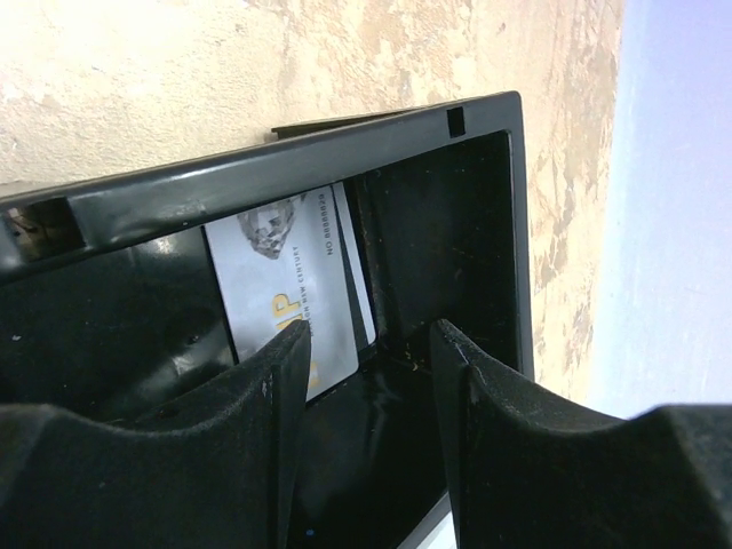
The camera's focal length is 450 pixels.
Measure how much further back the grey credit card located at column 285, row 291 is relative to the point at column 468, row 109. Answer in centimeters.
Looks like 6.0 centimetres.

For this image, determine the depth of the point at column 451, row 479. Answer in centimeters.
It's 11.3 centimetres away.

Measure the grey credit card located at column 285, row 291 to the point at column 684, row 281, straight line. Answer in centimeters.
It's about 38.2 centimetres.

